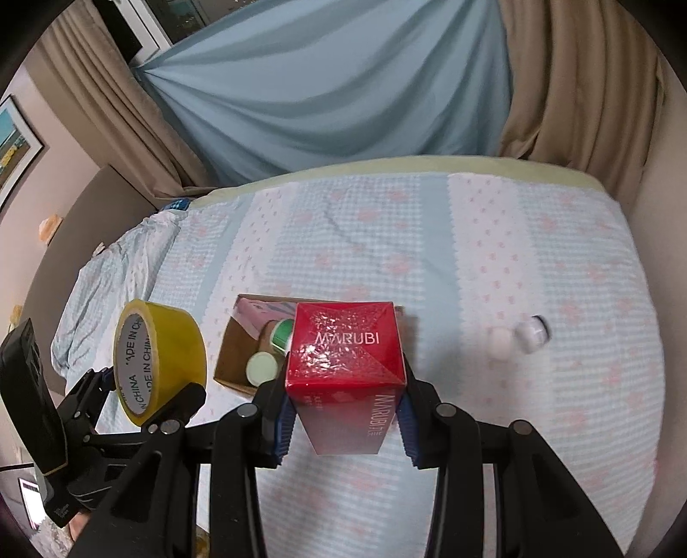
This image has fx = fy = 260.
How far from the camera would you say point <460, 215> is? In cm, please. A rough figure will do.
It's about 52 centimetres away.
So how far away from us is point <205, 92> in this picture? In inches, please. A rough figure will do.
Roughly 27 inches.
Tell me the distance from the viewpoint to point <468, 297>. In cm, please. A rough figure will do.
I'd estimate 44 centimetres.
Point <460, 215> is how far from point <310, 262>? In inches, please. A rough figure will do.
Best guess: 14 inches.
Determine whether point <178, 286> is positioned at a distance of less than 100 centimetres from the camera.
Yep
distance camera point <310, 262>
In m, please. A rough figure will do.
That's 0.59 metres.
